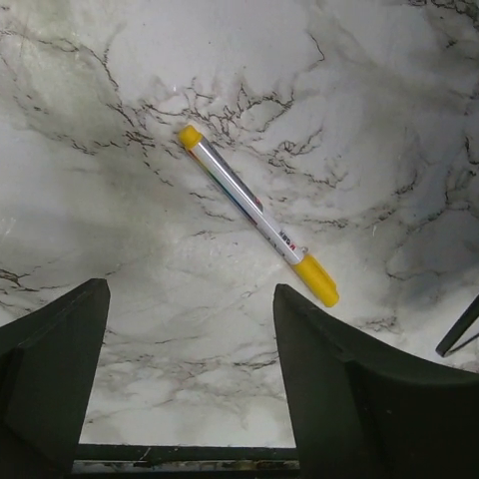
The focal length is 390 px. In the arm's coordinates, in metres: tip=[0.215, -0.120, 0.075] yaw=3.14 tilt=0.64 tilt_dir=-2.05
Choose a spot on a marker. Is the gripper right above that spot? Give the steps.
Marker: at (310, 271)
Where the gripper would land: (152, 244)
Gap right in the picture ~ 0.093 m
Gap up in the picture ~ -0.025 m
Picture right, in the arm's axes = (cos(yaw), sin(yaw)) = (cos(3.14), sin(3.14)) = (-1.000, 0.002)
Picture up, in the arm's axes = (-sin(yaw), cos(yaw)) = (-0.002, -1.000)
Move = gap right * picture right + gap up * picture up = 0.093 * (-1.000, 0.002) + (-0.025) * (-0.002, -1.000) = (-0.093, 0.025) m
Target = tip + move = (0.215, -0.120) + (-0.093, 0.025) = (0.122, -0.095) m
Distance to move = sqrt((-0.093)**2 + 0.025**2) = 0.096 m
Lined up (within 0.02 m)? 0.096 >= 0.02, so no
